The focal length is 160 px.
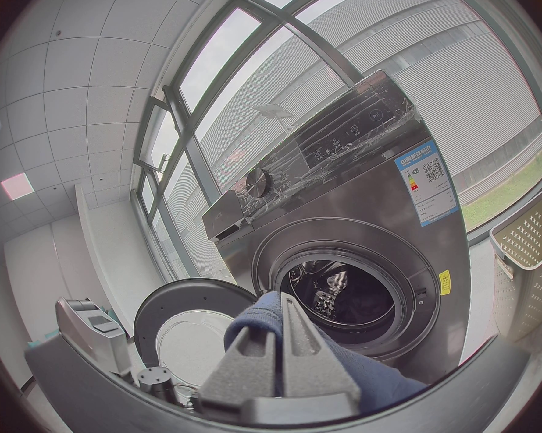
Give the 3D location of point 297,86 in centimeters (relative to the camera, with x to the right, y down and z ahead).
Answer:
(18.1, -91.6, 89.9)

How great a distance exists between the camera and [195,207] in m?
1.94

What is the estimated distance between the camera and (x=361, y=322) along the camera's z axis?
365 mm

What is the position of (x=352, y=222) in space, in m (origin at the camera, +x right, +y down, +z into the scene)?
(0.135, 0.010, 0.244)

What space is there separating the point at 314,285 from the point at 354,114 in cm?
68.0

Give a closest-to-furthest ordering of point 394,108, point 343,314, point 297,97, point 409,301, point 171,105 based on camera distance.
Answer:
point 394,108, point 409,301, point 343,314, point 297,97, point 171,105

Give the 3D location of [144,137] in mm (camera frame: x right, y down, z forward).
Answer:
(-1999, -1222, 1915)

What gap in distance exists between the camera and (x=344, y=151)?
0.21 metres

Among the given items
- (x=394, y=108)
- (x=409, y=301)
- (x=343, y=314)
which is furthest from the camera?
(x=343, y=314)

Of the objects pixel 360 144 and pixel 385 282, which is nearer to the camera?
pixel 360 144

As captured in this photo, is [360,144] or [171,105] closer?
[360,144]

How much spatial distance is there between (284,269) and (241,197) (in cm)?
19.5

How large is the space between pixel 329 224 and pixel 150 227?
13.888 ft

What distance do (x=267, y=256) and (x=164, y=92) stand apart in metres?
2.49

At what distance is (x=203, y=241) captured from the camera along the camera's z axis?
206.0 centimetres

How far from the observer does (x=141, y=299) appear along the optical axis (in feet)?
8.29

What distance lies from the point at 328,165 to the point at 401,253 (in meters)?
0.19

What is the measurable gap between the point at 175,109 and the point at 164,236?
245.9cm

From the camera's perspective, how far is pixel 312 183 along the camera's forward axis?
0.836 feet

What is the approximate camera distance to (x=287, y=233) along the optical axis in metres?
0.33

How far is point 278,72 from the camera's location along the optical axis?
92.5 centimetres

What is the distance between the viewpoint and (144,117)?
164.9 centimetres

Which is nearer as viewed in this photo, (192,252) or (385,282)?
(385,282)
